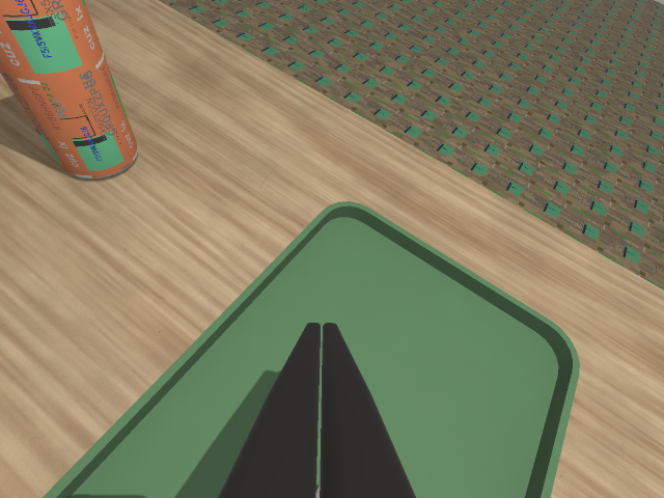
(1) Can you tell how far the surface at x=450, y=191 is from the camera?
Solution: Approximately 12.1 in
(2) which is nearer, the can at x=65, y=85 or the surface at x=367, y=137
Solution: The can at x=65, y=85
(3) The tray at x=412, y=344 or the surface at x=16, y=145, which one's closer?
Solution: The tray at x=412, y=344
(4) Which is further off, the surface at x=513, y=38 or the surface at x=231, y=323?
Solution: The surface at x=513, y=38
